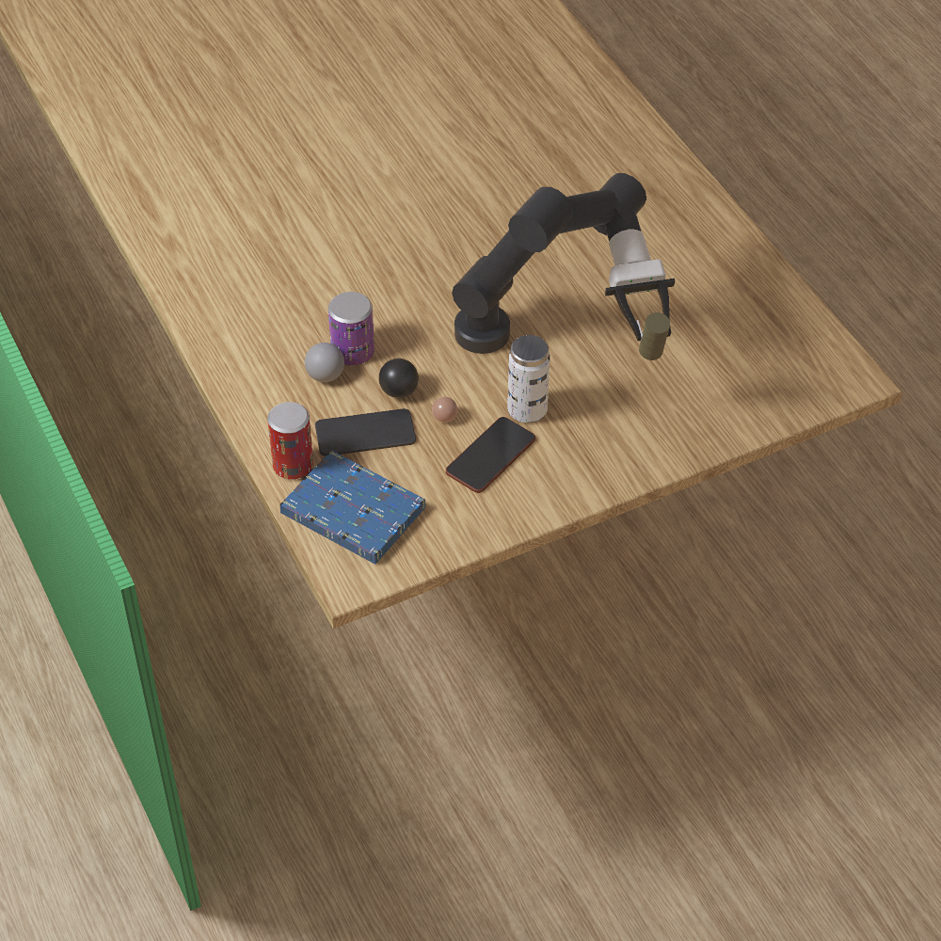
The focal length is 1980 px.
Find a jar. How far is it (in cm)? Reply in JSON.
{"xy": [528, 378], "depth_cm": 319.3}
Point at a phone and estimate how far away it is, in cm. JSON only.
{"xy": [490, 454], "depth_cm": 322.5}
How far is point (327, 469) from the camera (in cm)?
318.5
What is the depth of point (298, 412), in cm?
313.1
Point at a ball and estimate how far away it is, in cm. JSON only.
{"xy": [398, 377], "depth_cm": 326.7}
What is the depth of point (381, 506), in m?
3.13
